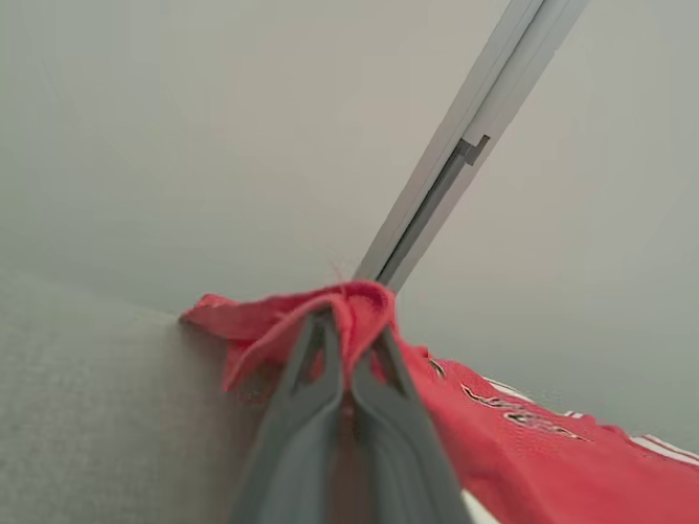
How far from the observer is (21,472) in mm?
189

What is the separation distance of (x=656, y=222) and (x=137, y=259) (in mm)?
617

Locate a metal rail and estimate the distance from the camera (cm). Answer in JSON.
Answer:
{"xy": [487, 100], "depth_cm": 53.4}

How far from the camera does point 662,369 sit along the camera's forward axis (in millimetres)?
748

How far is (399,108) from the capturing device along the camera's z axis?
52.3 centimetres

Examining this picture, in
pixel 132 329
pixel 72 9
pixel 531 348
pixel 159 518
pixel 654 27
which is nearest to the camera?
pixel 159 518

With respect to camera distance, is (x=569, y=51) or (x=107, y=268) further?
(x=107, y=268)

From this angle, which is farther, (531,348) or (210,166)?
(531,348)

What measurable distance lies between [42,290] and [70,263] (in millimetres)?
306

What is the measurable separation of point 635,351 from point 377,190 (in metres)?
0.465

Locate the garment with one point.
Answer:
(633, 519)

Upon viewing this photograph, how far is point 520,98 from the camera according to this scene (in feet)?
1.754

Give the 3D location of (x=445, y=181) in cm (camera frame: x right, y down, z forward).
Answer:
(10.8, -9.1, 57.9)

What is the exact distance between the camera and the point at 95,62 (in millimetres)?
472

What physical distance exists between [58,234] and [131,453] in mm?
409

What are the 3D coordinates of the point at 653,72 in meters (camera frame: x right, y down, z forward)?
(0.319, -0.199, 0.533)

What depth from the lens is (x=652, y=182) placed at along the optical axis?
59.6cm

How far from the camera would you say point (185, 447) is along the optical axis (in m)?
0.232

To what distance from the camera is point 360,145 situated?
53.8 cm
